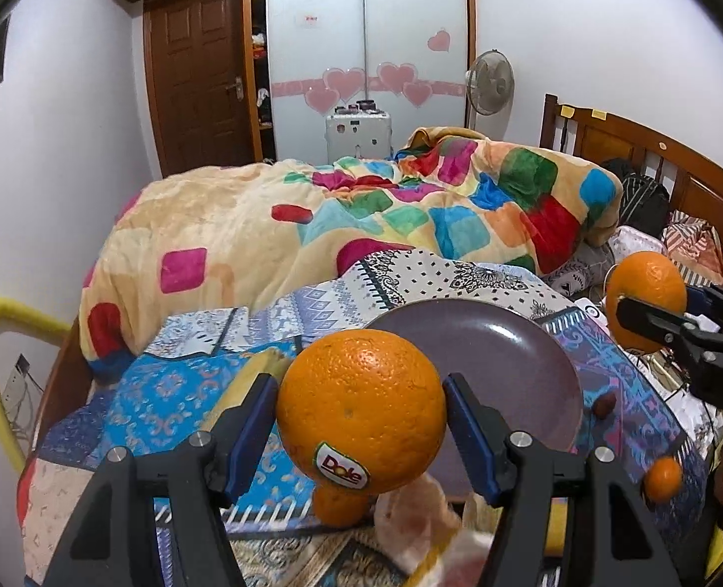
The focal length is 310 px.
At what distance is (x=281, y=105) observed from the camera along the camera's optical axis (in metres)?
1.631

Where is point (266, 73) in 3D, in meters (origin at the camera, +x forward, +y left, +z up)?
(1.480, 0.588, 1.377)

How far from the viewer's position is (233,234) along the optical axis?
0.504 m

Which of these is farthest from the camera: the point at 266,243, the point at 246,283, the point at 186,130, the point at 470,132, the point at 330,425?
the point at 186,130

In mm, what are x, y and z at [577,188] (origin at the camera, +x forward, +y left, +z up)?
(504, -460, 226)

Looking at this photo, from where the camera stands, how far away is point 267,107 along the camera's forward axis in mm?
1630

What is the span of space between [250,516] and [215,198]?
66.2 centimetres

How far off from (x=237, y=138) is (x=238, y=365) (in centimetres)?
247.4

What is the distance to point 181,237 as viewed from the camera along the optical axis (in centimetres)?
49.8

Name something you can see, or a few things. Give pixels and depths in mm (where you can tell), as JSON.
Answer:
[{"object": "colourful blanket", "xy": [361, 213]}, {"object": "Dole sticker", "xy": [342, 466], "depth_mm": 86}, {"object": "purple plate", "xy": [510, 357], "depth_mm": 245}]

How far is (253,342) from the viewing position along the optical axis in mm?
395

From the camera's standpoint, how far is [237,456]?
68 millimetres

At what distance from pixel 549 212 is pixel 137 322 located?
0.858 meters

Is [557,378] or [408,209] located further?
[408,209]

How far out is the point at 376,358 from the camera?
4.03 inches

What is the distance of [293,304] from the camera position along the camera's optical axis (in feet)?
1.364

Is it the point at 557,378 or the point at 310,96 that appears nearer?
the point at 557,378

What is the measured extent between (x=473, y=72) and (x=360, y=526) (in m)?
1.860
